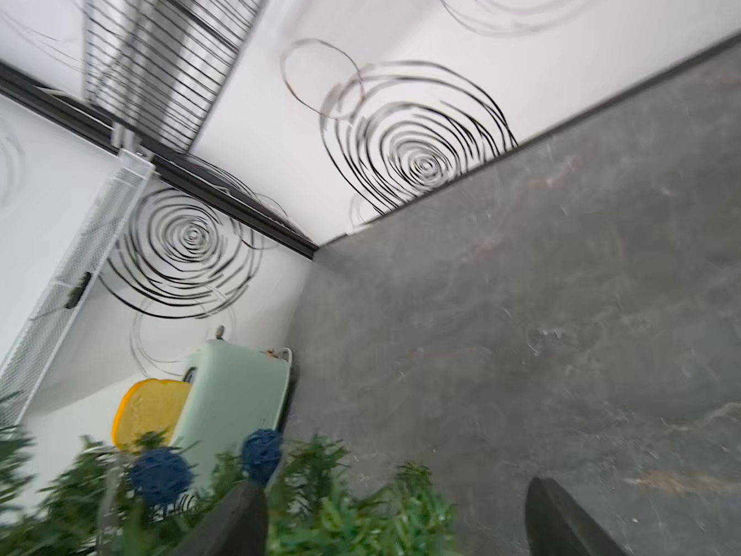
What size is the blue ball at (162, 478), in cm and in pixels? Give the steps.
Real span: about 3.0 cm
Endpoints: (139, 455), (179, 495)
Apparent span = sqrt((179 - 139)^2 + (495 - 455)^2) = 57 px
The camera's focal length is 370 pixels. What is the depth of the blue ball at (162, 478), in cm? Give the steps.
Depth = focal length * real span / apparent span = 370 * 3.0 / 57 = 19.5 cm
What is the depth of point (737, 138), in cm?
27.7
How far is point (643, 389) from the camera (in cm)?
26.2
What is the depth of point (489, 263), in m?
0.424
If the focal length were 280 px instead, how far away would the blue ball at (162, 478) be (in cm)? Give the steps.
Depth = focal length * real span / apparent span = 280 * 3.0 / 57 = 14.7 cm
